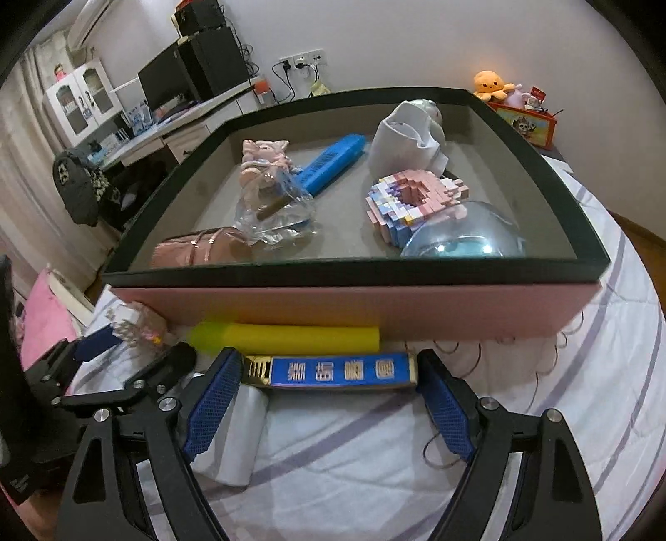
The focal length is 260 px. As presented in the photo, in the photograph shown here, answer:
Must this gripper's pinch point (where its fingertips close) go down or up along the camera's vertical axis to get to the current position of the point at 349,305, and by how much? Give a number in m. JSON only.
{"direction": "up", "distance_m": 0.029}

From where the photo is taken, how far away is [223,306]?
11.2 cm

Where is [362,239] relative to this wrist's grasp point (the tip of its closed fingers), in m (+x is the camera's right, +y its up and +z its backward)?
(0.020, 0.065, -0.028)

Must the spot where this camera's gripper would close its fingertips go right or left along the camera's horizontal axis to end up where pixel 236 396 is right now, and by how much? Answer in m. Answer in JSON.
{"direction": "left", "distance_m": 0.042}

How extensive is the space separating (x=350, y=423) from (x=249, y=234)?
126mm

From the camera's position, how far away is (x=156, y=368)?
110 millimetres

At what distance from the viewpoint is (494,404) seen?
6.6 cm

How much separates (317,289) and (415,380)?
0.053 m

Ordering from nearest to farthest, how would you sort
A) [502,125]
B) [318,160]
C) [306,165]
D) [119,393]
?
[119,393] → [502,125] → [318,160] → [306,165]

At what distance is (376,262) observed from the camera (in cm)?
7.6

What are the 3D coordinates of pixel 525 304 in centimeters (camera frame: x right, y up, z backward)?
(7.7, -0.7, -7.8)

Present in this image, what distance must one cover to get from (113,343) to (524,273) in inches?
10.55

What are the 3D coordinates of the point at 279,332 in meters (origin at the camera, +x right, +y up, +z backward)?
(-0.022, -0.021, -0.114)

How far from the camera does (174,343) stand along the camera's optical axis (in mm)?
146

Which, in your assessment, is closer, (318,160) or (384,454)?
(384,454)

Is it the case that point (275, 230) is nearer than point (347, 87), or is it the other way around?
point (275, 230)

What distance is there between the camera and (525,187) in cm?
11.7

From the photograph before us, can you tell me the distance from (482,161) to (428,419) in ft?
0.696

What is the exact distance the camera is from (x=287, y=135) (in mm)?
254

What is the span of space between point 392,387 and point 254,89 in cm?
141.8

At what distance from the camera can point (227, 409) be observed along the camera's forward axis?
0.098 m

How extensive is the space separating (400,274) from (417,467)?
82 mm

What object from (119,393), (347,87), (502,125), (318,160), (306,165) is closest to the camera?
(119,393)

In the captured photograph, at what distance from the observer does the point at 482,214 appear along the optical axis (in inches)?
4.55

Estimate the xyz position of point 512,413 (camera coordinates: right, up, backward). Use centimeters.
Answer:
(6.3, -4.4, -6.3)

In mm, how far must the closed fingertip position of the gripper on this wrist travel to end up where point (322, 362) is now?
24

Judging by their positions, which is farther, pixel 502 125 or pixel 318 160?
pixel 318 160
